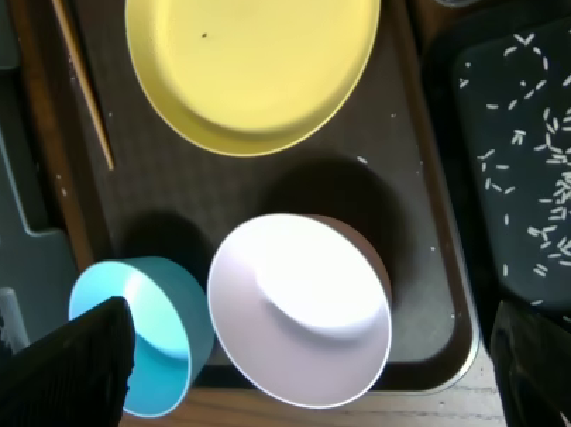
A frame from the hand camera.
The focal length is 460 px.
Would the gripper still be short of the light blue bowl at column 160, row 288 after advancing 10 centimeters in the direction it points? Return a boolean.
true
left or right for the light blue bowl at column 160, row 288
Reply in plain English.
Left!
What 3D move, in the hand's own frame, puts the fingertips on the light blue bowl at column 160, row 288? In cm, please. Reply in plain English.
You'd move 10.1 centimeters left, 13.0 centimeters down and 17.7 centimeters forward.
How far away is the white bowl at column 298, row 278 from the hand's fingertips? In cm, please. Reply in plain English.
About 22.0 centimeters.
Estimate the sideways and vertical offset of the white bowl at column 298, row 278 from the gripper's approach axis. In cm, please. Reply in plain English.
The sideways and vertical offset from the gripper's axis to the white bowl at column 298, row 278 is 0.7 centimeters left and 12.5 centimeters down.
